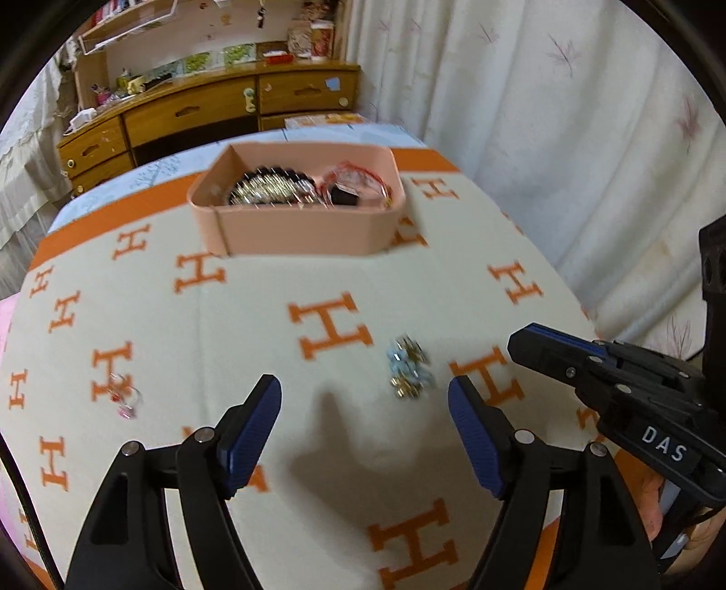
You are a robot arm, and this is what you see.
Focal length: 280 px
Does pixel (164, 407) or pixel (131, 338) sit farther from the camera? Pixel (131, 338).
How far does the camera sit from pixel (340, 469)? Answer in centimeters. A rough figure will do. 13 centimeters.
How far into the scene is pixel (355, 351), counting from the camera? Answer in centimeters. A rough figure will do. 17 centimeters.
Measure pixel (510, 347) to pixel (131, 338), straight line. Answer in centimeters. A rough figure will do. 25 centimeters.
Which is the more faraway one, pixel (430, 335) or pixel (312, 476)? Pixel (430, 335).
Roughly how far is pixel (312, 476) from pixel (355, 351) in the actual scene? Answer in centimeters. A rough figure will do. 8 centimeters.
